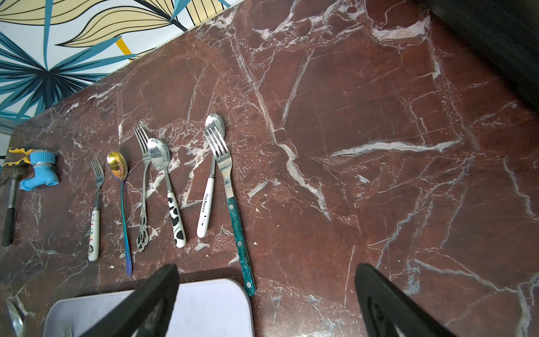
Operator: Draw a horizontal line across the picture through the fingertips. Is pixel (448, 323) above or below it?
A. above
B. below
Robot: B. below
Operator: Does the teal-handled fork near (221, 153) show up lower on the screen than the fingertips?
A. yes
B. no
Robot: B. no
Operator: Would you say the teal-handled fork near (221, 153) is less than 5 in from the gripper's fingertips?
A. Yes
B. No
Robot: B. No
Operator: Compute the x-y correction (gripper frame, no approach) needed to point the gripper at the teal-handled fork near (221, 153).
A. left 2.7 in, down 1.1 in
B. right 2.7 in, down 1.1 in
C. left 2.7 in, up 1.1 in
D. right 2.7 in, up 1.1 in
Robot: A. left 2.7 in, down 1.1 in
